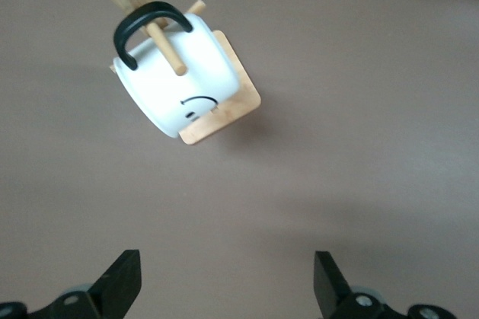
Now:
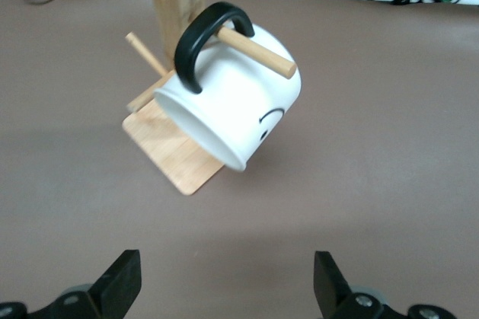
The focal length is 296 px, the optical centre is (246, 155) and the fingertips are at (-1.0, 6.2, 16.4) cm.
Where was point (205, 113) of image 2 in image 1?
[135, 89]
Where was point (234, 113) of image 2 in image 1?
[158, 92]
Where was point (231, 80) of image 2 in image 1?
[162, 65]
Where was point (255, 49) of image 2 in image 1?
[163, 48]
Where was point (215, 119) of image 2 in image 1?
[142, 94]
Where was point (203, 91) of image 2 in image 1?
[138, 69]
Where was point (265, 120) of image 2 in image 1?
[189, 103]
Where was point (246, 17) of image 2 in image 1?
[178, 15]
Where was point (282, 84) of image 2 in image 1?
[211, 75]
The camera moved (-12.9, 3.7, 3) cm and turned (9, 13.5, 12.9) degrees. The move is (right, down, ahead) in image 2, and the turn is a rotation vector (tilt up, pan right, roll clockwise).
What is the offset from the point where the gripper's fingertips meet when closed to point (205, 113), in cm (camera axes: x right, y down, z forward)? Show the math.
Match in image 1: (135, 89)
Lens distortion: small
Without the rotation = (135, 89) rotated by (-9, -13.5, -12.9) degrees = (41, 169)
Parallax in x = 41 - 205 = -164 px
Pixels from centre = 41 - 246 = -205 px
Depth = (focal length · move right - pixels from centre · move ahead) / parallax = (296 · (-12.9) - (-205) · 3) / (-164) = (-3818.4 - (-615)) / (-164) = -3203.4 / (-164) = 19.5 cm
Right of the camera = (x - centre x) · depth / focal length = (205 - 246) · 19.5 / 296 = -2.7 cm
Down from the camera = (y - centre y) · depth / focal length = (113 - 155) · 19.5 / 296 = -2.8 cm
From the fingertips = (right, down, depth) - fingertips = (-2.7, -2.8, 19.5) - (-1.0, 6.2, 16.4) = (-1.7, -9.0, 3.1) cm
Would the fingertips close on that exact spot? no
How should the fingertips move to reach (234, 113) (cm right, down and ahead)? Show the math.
Match in image 1: (158, 92)
Lens distortion: small
Without the rotation = (158, 92) rotated by (-9, -13.5, -12.9) degrees = (69, 166)
Parallax in x = 69 - 234 = -165 px
Pixels from centre = 69 - 246 = -177 px
Depth = (focal length · move right - pixels from centre · move ahead) / parallax = (296 · (-12.9) - (-177) · 3) / (-165) = (-3818.4 - (-531)) / (-165) = -3287.4 / (-165) = 19.9 cm
Right of the camera = (x - centre x) · depth / focal length = (234 - 246) · 19.9 / 296 = -0.8 cm
Down from the camera = (y - centre y) · depth / focal length = (113 - 155) · 19.9 / 296 = -2.8 cm
From the fingertips = (right, down, depth) - fingertips = (-0.8, -2.8, 19.9) - (-1.0, 6.2, 16.4) = (0.2, -9.0, 3.5) cm
Would the fingertips close on that exact spot? no
